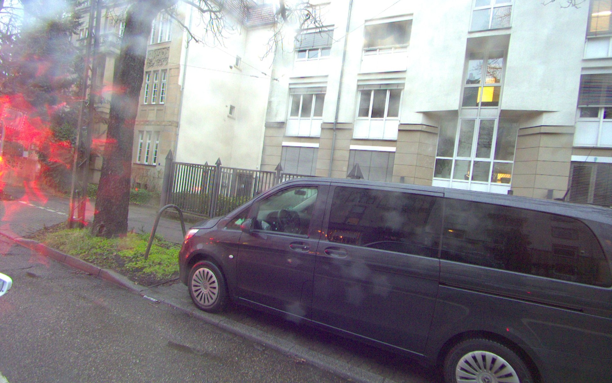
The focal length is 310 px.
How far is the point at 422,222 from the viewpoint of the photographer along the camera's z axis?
2.93 meters

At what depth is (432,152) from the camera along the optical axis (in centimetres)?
1351

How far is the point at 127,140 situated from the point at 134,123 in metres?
0.42

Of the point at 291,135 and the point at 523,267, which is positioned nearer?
the point at 523,267

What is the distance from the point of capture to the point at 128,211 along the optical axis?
22.1ft

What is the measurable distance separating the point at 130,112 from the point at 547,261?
23.9 feet

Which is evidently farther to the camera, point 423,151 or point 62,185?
point 62,185

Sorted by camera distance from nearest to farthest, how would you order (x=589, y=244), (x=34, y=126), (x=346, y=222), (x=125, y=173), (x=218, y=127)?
(x=589, y=244), (x=346, y=222), (x=125, y=173), (x=34, y=126), (x=218, y=127)

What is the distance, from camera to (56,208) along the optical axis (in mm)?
10864

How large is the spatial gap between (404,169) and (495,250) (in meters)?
11.4

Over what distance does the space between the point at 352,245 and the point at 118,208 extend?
5.48 m

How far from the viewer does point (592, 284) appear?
7.71 feet

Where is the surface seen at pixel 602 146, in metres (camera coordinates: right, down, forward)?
(10.14, -1.75, 10.79)

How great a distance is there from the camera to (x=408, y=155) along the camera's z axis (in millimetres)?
13547

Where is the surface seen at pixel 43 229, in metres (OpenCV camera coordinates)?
(-6.25, 0.66, 7.45)

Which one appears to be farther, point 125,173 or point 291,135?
point 291,135

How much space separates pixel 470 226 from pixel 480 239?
13 centimetres

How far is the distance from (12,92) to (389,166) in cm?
1839

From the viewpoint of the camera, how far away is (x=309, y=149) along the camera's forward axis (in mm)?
15837

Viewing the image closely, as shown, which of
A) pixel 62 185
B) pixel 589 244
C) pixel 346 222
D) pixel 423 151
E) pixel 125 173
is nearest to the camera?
pixel 589 244

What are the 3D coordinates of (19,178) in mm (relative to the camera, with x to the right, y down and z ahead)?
(-15385, -1131, 16841)

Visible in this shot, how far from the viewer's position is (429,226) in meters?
2.90

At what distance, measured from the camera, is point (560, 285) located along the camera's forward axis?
7.87 feet
